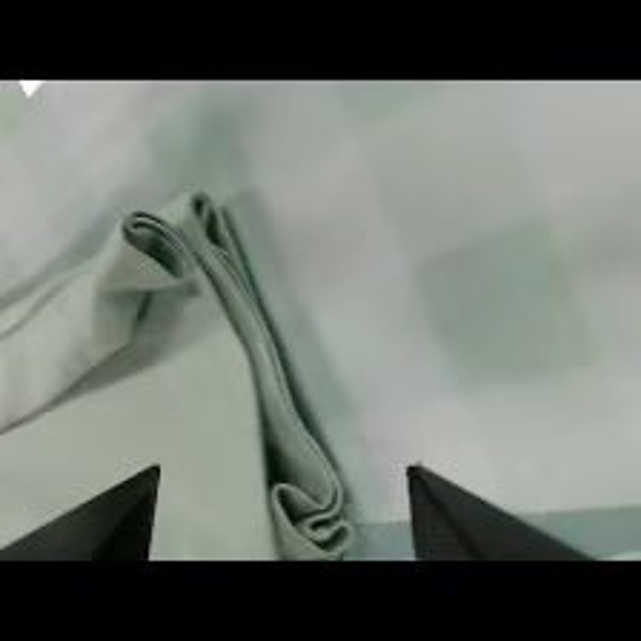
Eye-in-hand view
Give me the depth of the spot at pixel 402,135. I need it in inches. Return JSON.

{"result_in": 7.0}

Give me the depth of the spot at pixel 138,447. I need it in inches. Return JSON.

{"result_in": 11.7}

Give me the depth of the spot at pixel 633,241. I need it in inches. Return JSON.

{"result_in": 6.0}

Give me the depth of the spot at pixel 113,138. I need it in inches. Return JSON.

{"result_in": 9.7}

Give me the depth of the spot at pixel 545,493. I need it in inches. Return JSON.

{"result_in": 7.6}

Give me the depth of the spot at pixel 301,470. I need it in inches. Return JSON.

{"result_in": 9.8}

